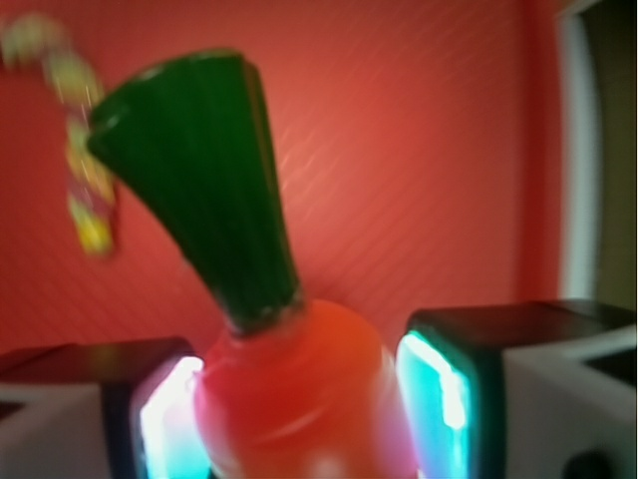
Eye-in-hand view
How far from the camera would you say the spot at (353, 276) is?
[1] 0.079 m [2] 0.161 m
2
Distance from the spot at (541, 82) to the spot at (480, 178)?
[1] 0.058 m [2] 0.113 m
1
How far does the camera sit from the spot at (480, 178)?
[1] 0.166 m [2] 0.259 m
1
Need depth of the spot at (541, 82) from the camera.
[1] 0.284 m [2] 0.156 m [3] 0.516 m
2
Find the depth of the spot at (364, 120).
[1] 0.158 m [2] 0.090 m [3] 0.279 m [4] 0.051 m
1
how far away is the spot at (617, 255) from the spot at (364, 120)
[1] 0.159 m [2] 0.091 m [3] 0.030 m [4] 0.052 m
1
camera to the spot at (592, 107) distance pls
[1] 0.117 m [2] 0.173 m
2
